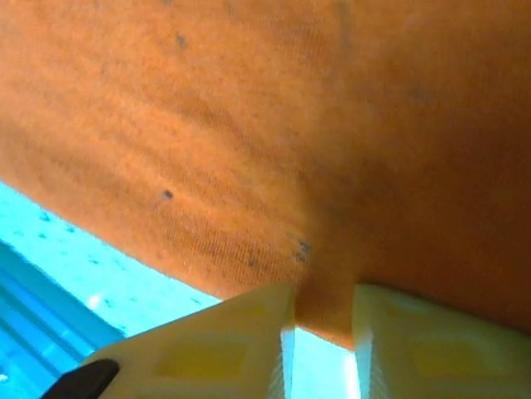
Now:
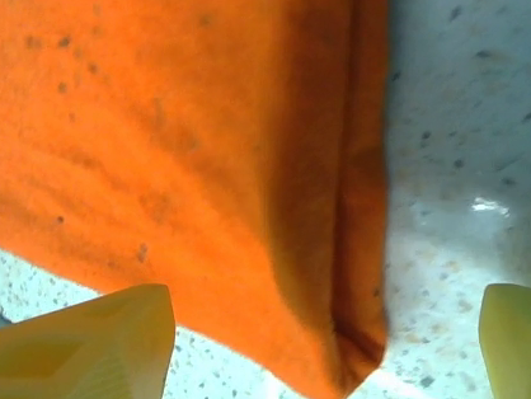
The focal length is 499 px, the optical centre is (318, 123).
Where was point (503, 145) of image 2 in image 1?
out of view
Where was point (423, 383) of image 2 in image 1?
out of view
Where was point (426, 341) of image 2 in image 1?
out of view
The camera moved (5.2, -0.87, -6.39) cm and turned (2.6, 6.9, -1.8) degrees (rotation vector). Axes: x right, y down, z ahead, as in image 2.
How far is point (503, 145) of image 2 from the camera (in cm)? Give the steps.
Same point in image 1: out of view, so can't triangulate
Estimated depth ≈ 9.4 cm
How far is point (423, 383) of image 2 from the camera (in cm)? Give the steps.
Same point in image 1: out of view, so can't triangulate
Estimated depth ≈ 11.9 cm
